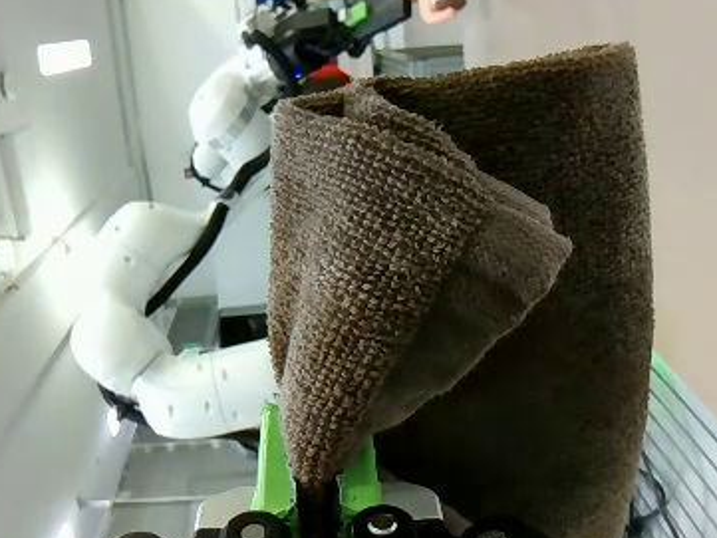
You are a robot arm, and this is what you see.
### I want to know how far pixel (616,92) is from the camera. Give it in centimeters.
Approx. 12.5 cm

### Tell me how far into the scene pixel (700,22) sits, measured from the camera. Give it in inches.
Approx. 16.1 in

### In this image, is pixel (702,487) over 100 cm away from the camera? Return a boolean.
False

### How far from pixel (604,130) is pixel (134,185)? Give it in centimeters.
Approx. 558.0 cm

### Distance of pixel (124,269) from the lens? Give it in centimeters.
Approx. 94.0 cm

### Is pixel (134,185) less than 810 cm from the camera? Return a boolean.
True

